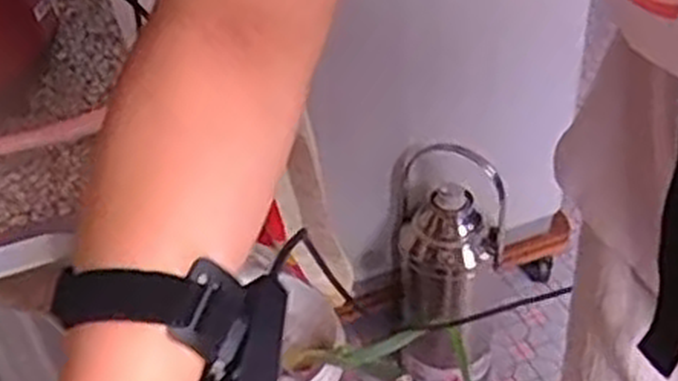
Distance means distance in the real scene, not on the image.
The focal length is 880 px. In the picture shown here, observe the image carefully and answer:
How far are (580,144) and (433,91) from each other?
0.62 m

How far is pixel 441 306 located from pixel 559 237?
1.082ft

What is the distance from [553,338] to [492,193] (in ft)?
1.13

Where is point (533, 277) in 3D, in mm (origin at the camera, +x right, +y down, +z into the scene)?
(344, 155, 1582)

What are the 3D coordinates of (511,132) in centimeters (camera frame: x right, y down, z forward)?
(25.2, -8.5, 130.6)

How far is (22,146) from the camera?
63.7 cm

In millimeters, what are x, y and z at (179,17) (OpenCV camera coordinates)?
(-65, -70, 354)

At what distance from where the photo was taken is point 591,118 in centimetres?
59.7

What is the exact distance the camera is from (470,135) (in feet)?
4.17

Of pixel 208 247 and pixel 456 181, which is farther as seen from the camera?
pixel 456 181

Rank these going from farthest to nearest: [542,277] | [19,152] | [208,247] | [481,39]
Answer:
[542,277], [481,39], [19,152], [208,247]

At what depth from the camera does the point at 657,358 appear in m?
0.59

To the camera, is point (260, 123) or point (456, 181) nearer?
point (260, 123)

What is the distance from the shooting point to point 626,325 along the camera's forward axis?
0.63 metres

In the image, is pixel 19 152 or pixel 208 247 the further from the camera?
pixel 19 152

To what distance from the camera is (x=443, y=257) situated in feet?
4.17

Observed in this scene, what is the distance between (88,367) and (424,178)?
0.98 metres

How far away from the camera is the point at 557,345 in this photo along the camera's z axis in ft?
4.82

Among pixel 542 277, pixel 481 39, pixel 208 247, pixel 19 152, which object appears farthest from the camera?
pixel 542 277

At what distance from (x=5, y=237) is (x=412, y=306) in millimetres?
799

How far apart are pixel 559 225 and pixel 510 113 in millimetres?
312

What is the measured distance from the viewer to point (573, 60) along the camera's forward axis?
1303 millimetres

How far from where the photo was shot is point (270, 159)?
1.243 feet
